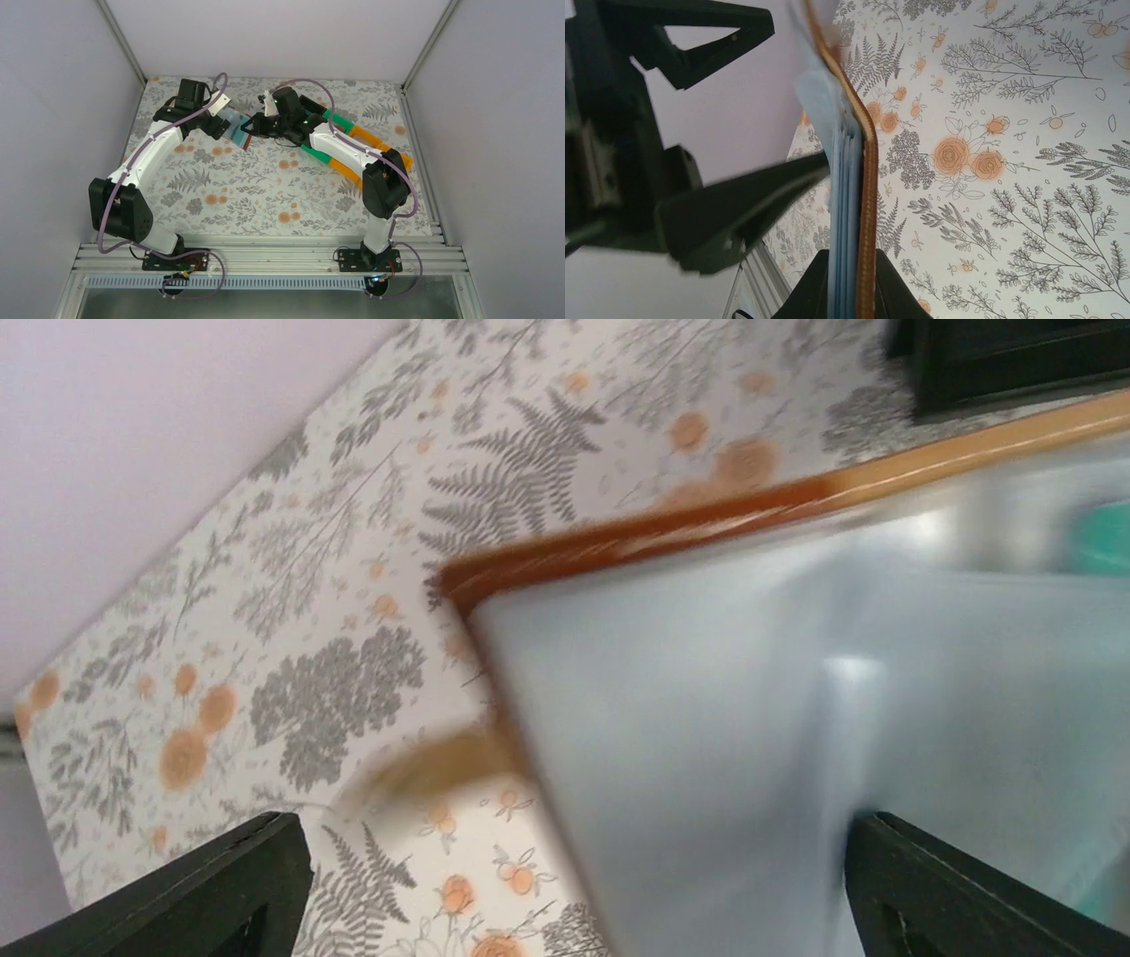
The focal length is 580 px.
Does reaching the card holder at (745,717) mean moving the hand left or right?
To reach the card holder at (745,717), the hand has to go right.
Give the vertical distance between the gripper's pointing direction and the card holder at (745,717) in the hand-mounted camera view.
The TCP, moving up or down in the tool frame to center on the card holder at (745,717), needs to go 20 millimetres up.
